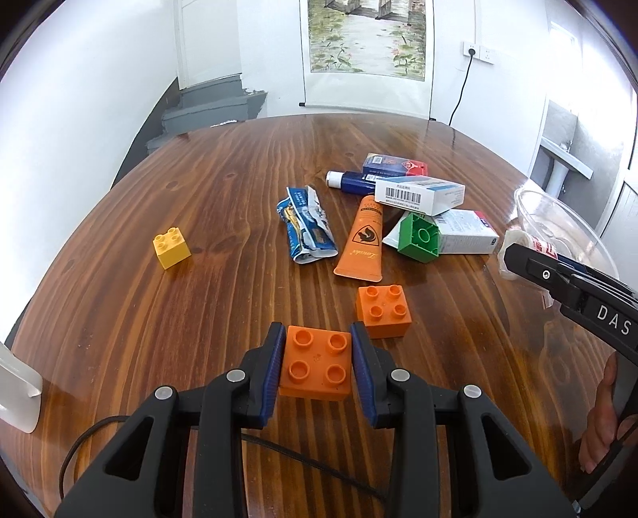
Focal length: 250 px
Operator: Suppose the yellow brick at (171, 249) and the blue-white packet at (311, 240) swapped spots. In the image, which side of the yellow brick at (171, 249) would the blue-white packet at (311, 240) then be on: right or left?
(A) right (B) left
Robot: B
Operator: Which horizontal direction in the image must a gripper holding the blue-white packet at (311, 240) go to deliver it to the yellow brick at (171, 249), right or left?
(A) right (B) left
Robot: B
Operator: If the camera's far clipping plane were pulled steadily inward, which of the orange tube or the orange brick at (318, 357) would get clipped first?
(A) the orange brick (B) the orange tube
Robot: B
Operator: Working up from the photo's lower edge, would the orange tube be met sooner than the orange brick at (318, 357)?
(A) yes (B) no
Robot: B
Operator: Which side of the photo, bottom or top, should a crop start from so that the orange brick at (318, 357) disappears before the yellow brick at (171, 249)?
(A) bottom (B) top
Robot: A
